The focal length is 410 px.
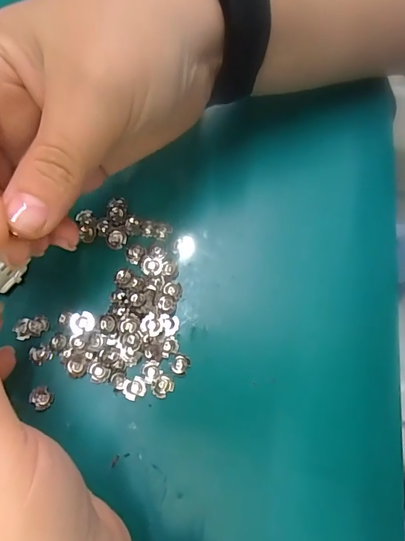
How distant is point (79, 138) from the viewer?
0.135m

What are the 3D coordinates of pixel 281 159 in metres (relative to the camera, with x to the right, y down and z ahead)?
(0.051, -0.072, 0.266)

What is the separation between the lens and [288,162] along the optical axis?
10.57 inches

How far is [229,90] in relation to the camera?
0.190m

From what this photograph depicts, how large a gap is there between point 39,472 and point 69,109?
10.7 cm

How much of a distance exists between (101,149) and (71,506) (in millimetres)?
110

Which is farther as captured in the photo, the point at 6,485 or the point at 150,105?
the point at 150,105

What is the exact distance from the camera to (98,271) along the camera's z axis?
22.0 cm

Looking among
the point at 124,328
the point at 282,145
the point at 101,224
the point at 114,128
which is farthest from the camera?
the point at 282,145

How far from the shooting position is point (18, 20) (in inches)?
5.32

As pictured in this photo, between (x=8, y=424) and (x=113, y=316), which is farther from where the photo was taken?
(x=113, y=316)

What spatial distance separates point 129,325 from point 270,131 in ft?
0.467

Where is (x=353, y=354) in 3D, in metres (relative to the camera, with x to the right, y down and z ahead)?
(0.110, 0.061, 0.299)

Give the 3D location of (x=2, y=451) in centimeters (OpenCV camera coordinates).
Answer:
(-5.2, 4.7, 10.7)

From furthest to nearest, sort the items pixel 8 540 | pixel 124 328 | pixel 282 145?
1. pixel 282 145
2. pixel 124 328
3. pixel 8 540

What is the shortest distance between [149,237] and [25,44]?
10.9 cm

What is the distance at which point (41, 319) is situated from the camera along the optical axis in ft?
0.676

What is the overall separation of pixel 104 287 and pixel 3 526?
128 millimetres

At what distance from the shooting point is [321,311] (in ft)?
1.006

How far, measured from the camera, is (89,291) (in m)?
0.217

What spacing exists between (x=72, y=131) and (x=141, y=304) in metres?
0.094

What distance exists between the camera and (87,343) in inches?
7.98

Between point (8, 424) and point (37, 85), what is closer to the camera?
point (8, 424)
